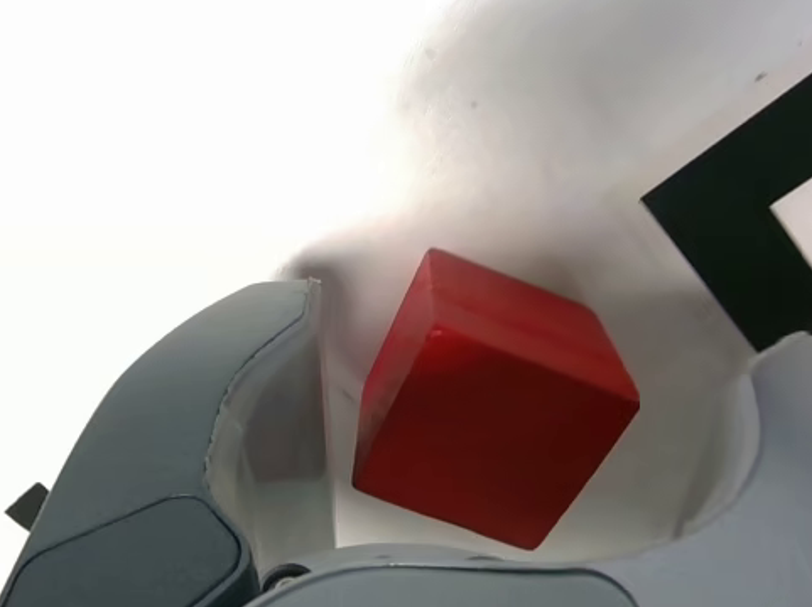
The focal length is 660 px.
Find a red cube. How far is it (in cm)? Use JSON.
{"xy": [502, 393], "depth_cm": 11.6}
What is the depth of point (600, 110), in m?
0.128
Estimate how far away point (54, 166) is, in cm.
14.8
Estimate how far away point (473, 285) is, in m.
0.133
